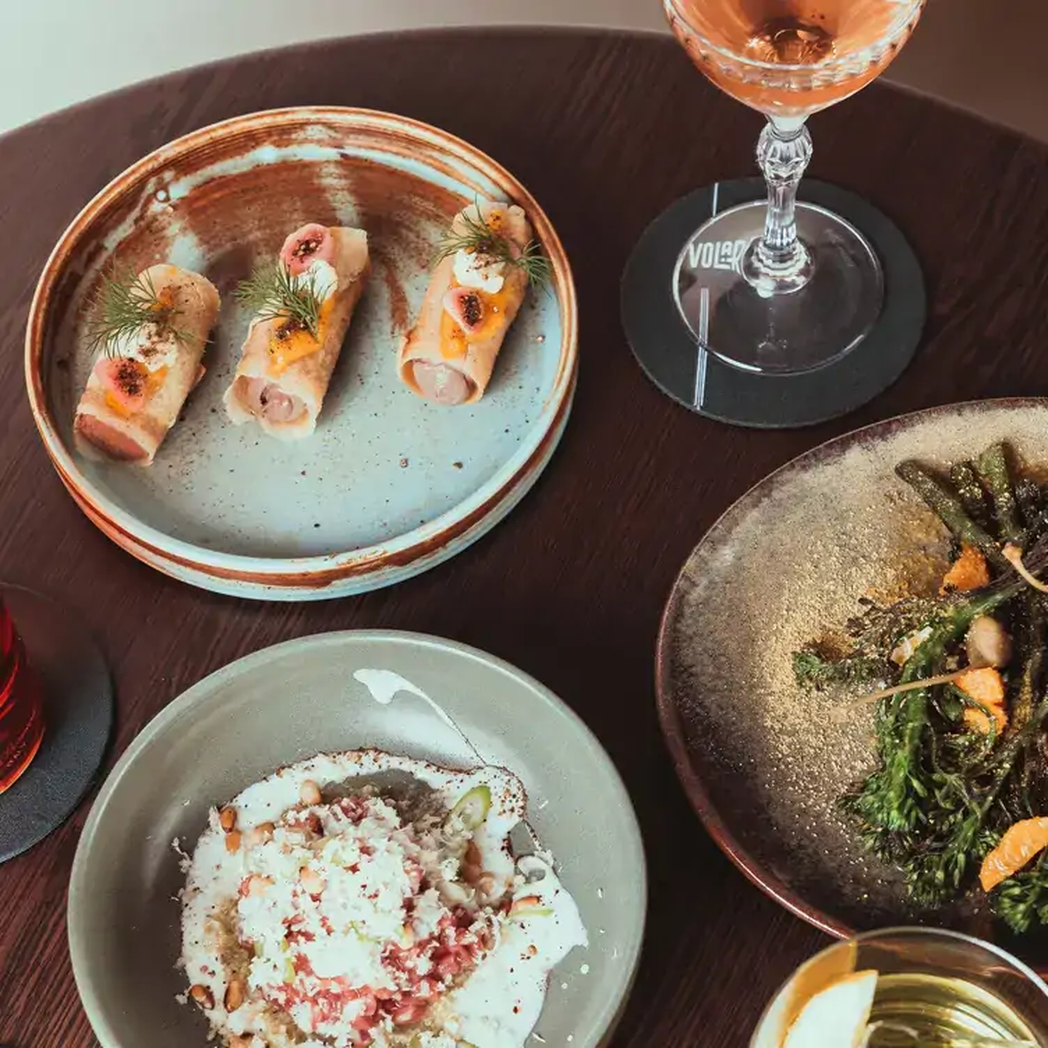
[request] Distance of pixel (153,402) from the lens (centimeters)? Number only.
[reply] 69.4
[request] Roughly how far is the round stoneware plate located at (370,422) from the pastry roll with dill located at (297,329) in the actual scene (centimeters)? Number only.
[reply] 4.0
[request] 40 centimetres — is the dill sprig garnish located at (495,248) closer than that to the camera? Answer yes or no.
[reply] No
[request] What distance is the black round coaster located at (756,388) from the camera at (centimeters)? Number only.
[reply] 69.8
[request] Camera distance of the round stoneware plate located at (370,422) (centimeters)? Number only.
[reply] 71.0
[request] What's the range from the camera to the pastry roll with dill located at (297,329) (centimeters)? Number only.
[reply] 70.2
